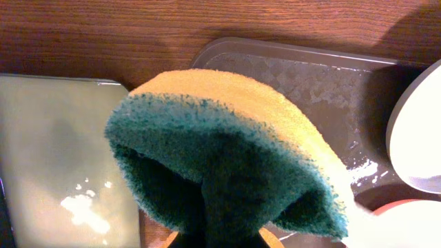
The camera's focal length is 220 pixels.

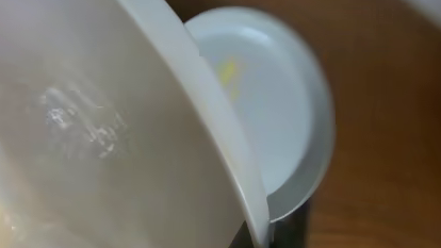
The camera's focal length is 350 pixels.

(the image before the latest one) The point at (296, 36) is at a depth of 24.2 centimeters.
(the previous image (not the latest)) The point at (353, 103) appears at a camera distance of 26.3 centimeters.
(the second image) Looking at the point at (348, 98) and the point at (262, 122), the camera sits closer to the point at (262, 122).
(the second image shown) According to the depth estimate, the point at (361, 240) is 37.7 centimeters from the camera.
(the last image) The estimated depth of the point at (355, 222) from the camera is 37.9 centimeters.
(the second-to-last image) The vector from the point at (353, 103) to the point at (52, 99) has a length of 34.9 centimeters.
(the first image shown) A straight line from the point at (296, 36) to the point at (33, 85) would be 29.6 centimeters long.
